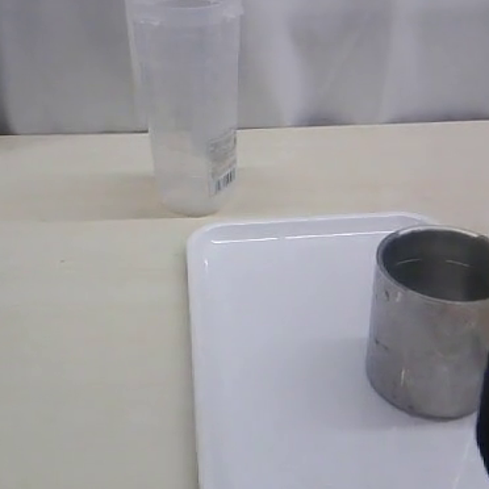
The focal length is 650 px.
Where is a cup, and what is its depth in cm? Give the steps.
Location: (442, 321)
Edges: (428, 416), (452, 228)
Size in the image = √((452 - 428)² + (416 - 228)²) = 190 px
Actual size ≈ 10.2 cm
Distance from the camera = focal length · actual size / size in the image = 650 · 10.2 / 190 = 34.9 cm
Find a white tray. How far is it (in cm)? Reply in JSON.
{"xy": [284, 393], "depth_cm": 36.3}
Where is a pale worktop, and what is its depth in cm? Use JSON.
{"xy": [62, 341], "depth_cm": 40.7}
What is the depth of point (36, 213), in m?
0.544
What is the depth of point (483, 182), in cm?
57.3
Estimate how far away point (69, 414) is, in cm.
35.6
